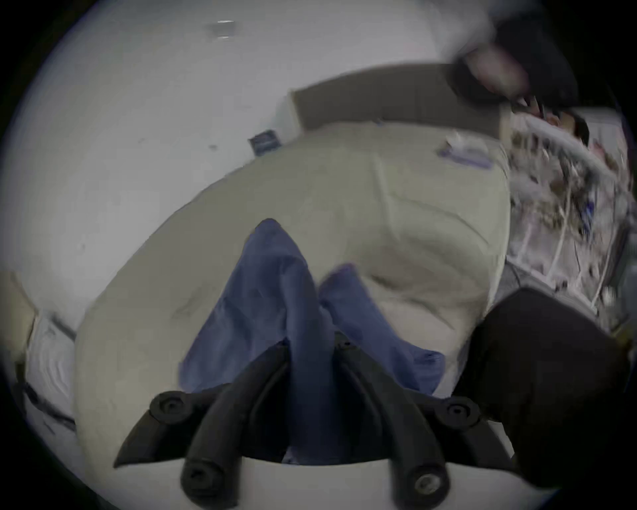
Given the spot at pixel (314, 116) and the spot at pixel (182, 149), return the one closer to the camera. the spot at pixel (182, 149)
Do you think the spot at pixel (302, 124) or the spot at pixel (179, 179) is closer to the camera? the spot at pixel (179, 179)
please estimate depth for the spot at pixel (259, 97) around 85.5 centimeters
